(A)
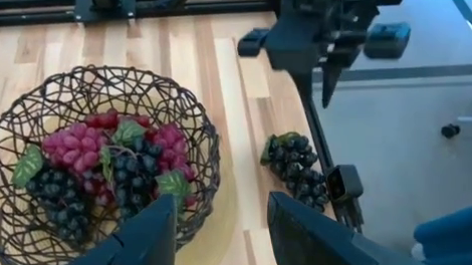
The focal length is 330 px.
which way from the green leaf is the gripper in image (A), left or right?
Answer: Right.
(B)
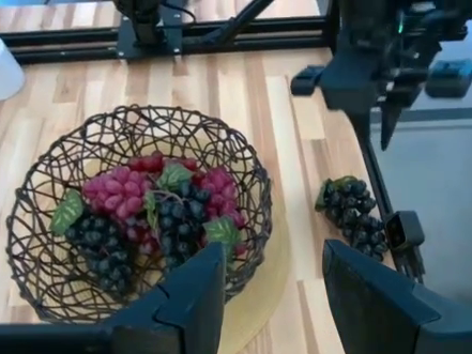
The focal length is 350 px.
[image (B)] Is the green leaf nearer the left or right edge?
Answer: Left.
